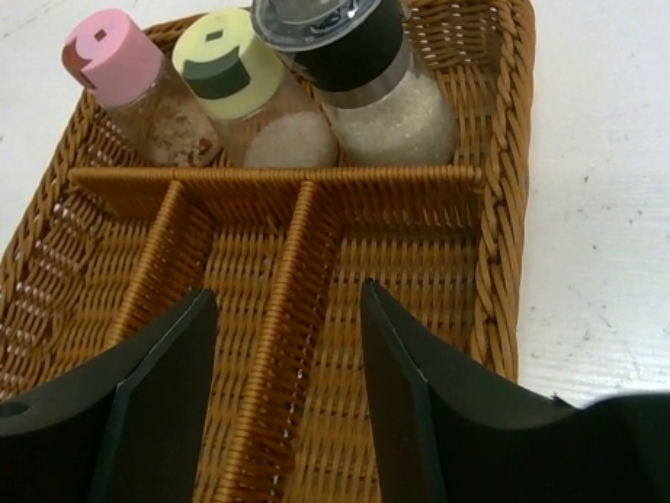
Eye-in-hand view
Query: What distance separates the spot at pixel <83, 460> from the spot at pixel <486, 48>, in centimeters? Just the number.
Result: 32.1
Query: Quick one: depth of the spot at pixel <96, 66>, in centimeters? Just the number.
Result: 30.1
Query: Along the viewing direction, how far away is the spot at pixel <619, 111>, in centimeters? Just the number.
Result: 31.6
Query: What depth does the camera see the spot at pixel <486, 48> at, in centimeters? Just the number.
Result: 32.8
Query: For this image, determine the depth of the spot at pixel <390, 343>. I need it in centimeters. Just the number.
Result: 10.4
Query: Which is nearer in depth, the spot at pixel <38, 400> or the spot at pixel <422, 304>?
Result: spot at pixel <38, 400>
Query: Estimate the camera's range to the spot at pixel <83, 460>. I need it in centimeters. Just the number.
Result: 6.4
